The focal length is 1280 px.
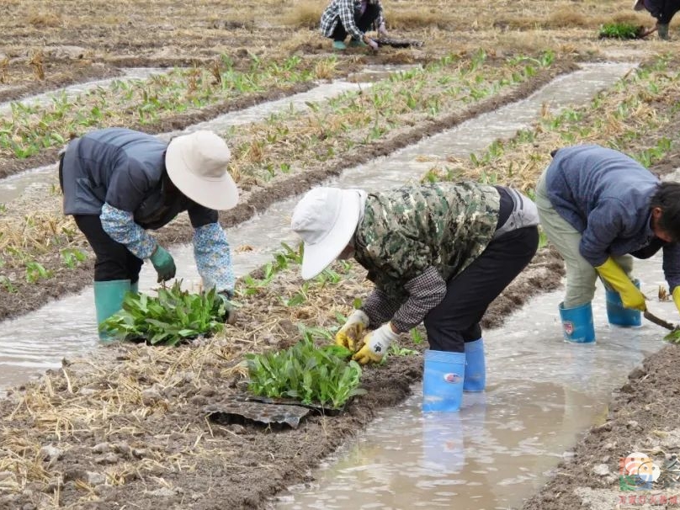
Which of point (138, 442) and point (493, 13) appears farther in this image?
point (493, 13)

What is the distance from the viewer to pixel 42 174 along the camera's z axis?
32.1 feet

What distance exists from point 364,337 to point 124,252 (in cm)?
133

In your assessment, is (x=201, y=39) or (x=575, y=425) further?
(x=201, y=39)

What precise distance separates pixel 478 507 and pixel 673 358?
1630 mm

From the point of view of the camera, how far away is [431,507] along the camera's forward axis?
429 centimetres

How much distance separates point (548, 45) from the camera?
1628 cm

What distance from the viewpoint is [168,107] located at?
12.2 meters

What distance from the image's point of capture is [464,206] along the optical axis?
484 centimetres

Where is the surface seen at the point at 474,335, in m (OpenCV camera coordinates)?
(0.55, 0.33, 5.27)

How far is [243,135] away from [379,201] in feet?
20.3

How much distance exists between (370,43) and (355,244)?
462 inches

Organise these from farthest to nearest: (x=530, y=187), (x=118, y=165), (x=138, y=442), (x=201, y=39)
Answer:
(x=201, y=39)
(x=530, y=187)
(x=118, y=165)
(x=138, y=442)

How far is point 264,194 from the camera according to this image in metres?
8.86

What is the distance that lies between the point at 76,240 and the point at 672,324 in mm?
3594

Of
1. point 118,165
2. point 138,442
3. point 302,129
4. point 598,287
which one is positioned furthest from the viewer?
point 302,129

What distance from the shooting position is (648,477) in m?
4.20

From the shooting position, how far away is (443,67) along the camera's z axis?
14.7 m

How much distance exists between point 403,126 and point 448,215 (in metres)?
6.71

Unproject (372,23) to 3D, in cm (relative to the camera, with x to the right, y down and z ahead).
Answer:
(45, -318, 1761)

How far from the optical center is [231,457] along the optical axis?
14.9 feet

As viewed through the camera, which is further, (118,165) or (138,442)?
(118,165)

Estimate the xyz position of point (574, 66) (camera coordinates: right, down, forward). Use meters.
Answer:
(2.75, -2.21, 15.04)
